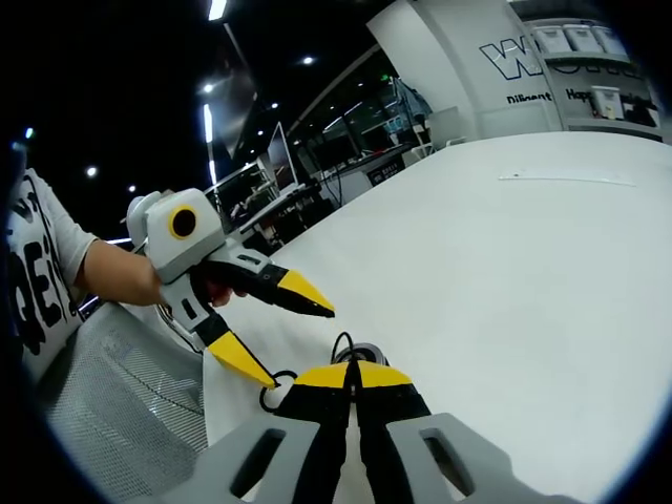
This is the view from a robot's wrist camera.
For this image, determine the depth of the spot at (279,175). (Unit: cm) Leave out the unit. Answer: 83.7
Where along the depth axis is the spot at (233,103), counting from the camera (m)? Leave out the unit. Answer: 0.556
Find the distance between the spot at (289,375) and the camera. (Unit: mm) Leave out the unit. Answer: 178
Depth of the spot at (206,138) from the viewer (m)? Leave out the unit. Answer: 2.593
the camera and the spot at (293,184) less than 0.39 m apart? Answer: No.
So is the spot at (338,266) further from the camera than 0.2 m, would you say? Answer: Yes.
